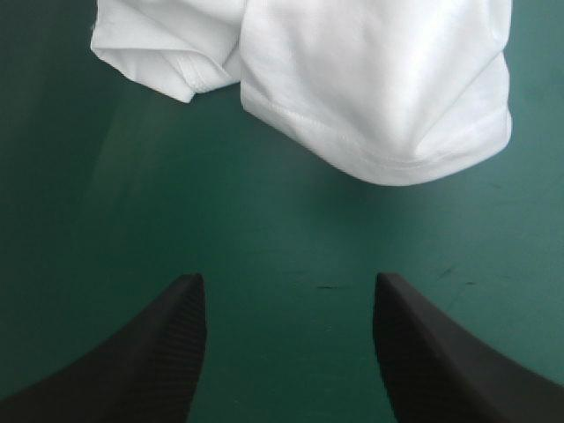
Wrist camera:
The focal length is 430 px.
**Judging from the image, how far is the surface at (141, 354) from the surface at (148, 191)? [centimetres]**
~20.1 cm.

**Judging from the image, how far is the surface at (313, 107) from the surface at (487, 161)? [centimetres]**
~10.4 cm.

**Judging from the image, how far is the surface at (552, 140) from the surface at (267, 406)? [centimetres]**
~22.2 cm.

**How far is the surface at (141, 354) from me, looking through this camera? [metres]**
~0.080 m.

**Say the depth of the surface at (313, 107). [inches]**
~7.9 in.

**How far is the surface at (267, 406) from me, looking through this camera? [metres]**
~0.269 m.

